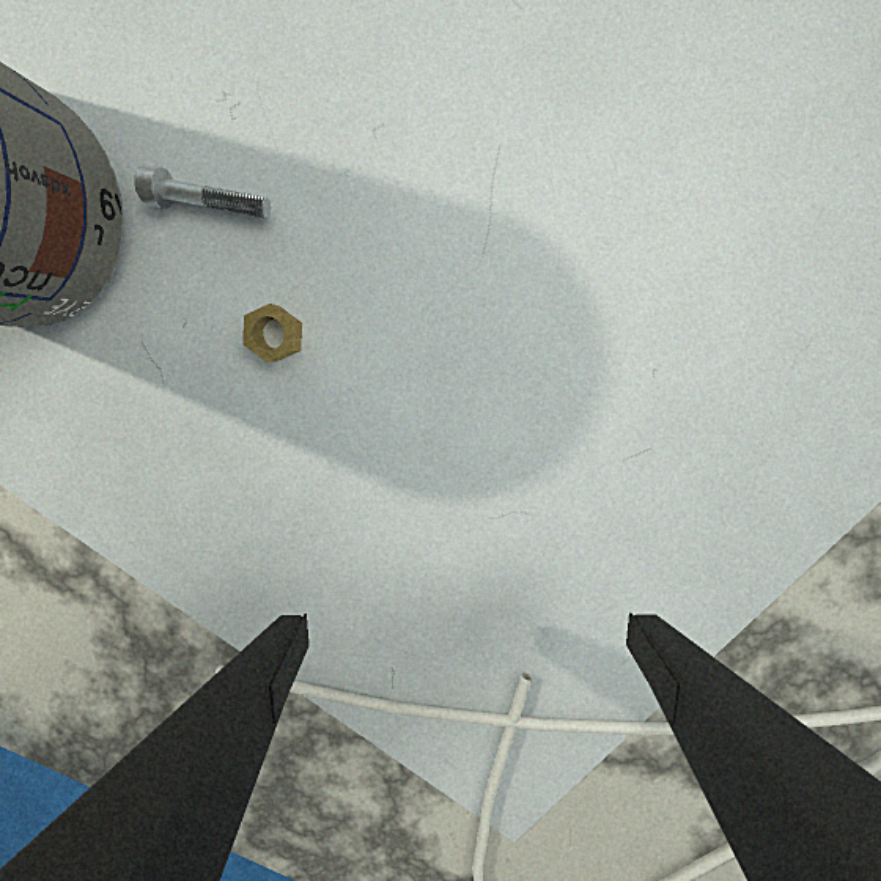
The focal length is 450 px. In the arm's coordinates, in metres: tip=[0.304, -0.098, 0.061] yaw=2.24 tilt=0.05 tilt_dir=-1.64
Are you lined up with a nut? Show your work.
Nut: at (257, 334)
Where the gripper would land: (464, 545)
Error right in the image ≈ -0.068 m
Error up in the image ≈ 0.075 m
Image right, in the arm's axes = (cos(yaw), sin(yaw)) = (cos(2.24), sin(2.24)) = (-0.620, 0.784)
Image up, in the arm's axes = (-sin(yaw), cos(yaw)) = (-0.784, -0.620)
Move = error right × image right + error up × image up = -0.068 × (-0.620, 0.784) + 0.075 × (-0.784, -0.620) = (-0.017, -0.100) m
Goal = tip + move = (0.304, -0.098) + (-0.017, -0.100) = (0.287, -0.198) m
Length of the move = √((-0.017)² + (-0.100)²) = 0.101 m
Lined up (within 0.02 m)? 0.101 ≥ 0.02, so no
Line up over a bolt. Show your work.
Bolt: at (170, 191)
Where the gripper would land: (464, 545)
Error right in the image ≈ -0.090 m
Error up in the image ≈ 0.117 m
Image right, in the arm's axes = (cos(yaw), sin(yaw)) = (cos(2.24), sin(2.24)) = (-0.620, 0.784)
Image up, in the arm's axes = (-sin(yaw), cos(yaw)) = (-0.784, -0.620)
Move = error right × image right + error up × image up = -0.090 × (-0.620, 0.784) + 0.117 × (-0.784, -0.620) = (-0.036, -0.143) m
Goal = tip + move = (0.304, -0.098) + (-0.036, -0.143) = (0.268, -0.241) m
Length of the move = √((-0.036)² + (-0.143)²) = 0.147 m
Lined up before the move (within 0.02 m)? 0.147 ≥ 0.02, so no
